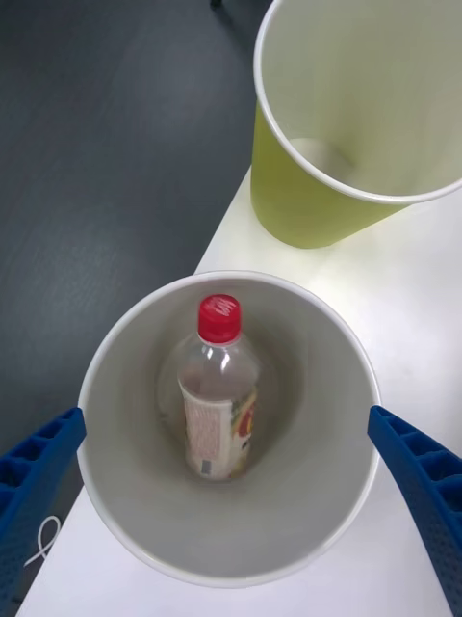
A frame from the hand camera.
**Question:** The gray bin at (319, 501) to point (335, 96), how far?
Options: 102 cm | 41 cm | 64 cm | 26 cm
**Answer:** 41 cm

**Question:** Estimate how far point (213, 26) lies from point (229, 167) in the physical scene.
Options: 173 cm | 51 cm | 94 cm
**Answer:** 51 cm

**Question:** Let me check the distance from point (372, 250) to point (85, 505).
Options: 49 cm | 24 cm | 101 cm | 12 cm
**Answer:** 49 cm

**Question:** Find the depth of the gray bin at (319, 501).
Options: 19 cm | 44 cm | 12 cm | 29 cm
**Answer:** 29 cm

